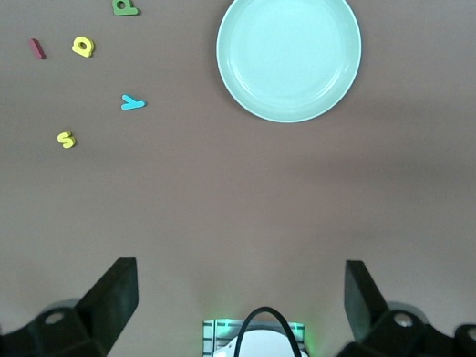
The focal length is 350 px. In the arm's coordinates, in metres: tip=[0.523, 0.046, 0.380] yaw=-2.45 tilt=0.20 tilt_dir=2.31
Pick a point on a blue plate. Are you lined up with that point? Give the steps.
Blue plate: pixel (290, 44)
Spot straight below the gripper: (254, 101)
Error right in the picture ≈ 0.053 m
Error up in the picture ≈ 0.080 m
Picture right, in the arm's axes = (cos(yaw), sin(yaw)) = (cos(-2.45), sin(-2.45)) = (-0.770, -0.638)
Picture up, in the arm's axes = (-sin(yaw), cos(yaw)) = (0.638, -0.770)
Move = error right * picture right + error up * picture up = 0.053 * (-0.770, -0.638) + 0.080 * (0.638, -0.770) = (0.010, -0.095) m
New position = tip + move = (0.523, 0.046) + (0.010, -0.095) = (0.533, -0.049) m
Distance to move = sqrt(0.010^2 + (-0.095)^2) = 0.096 m
Lined up (within 0.02 m)? 0.096 >= 0.02, so no
